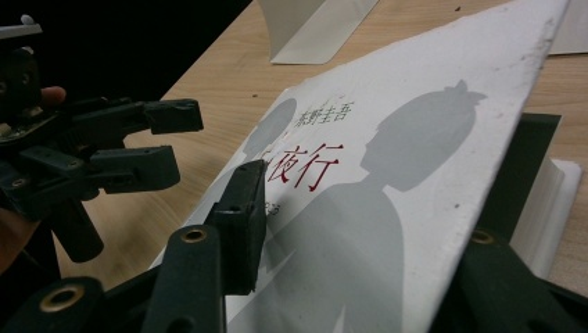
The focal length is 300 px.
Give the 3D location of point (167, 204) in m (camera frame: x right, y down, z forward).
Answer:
(-0.116, 0.035, 0.275)

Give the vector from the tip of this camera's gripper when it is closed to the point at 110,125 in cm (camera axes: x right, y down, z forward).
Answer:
(-13.6, -3.5, 9.6)

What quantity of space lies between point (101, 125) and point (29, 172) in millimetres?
56

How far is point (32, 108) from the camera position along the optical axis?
0.646ft

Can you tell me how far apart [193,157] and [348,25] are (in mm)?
198

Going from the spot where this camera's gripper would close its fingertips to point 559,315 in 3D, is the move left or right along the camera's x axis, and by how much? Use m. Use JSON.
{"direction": "right", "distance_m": 0.031}

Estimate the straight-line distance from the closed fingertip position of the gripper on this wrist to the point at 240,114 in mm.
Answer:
206

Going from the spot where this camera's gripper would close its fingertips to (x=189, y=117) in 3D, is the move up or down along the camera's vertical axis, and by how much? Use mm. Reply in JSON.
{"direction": "up", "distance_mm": 42}

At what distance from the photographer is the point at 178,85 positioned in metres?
0.471

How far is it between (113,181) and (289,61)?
0.212 m

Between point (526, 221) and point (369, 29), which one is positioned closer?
point (526, 221)

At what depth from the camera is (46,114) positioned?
19.8cm

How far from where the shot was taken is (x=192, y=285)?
5.1cm

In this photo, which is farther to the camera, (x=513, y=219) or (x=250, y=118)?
(x=250, y=118)

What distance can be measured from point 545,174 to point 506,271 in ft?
0.272

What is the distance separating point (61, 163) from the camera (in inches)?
5.91

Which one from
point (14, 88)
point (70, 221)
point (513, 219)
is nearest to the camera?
point (513, 219)

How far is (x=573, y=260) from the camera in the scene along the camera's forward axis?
10.3 cm

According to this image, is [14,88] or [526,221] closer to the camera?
[526,221]

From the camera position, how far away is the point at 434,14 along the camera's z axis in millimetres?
227

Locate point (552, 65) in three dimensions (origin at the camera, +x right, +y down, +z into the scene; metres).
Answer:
(0.129, -0.050, 0.149)

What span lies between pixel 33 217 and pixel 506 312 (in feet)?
0.600

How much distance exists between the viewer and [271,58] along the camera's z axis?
0.333m

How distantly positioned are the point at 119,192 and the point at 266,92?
0.177 metres

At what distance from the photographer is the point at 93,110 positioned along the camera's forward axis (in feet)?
0.717

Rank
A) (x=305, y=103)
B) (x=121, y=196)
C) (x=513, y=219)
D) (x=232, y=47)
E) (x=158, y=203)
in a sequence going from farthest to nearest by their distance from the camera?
(x=232, y=47) → (x=121, y=196) → (x=158, y=203) → (x=305, y=103) → (x=513, y=219)

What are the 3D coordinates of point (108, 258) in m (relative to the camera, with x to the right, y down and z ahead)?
(-0.169, 0.085, 0.274)
